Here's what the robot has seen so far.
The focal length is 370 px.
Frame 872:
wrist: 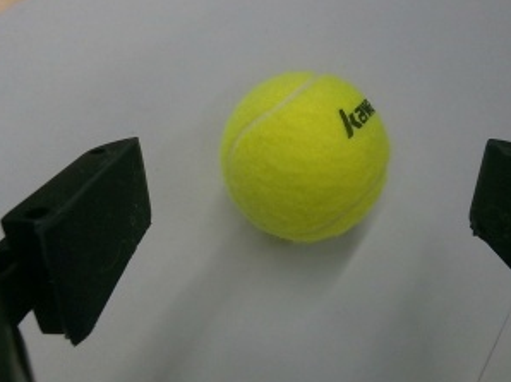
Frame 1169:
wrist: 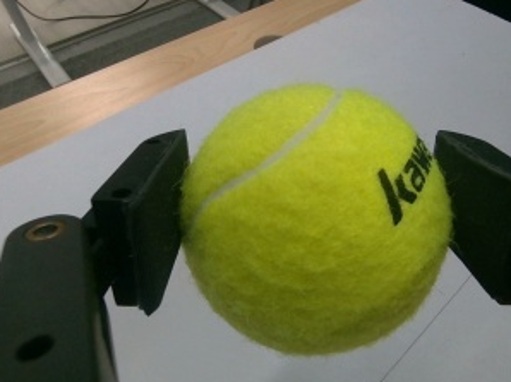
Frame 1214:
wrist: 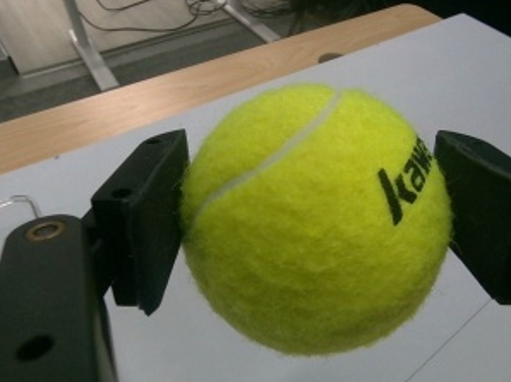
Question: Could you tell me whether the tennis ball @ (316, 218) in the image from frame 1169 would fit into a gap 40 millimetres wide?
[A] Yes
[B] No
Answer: B

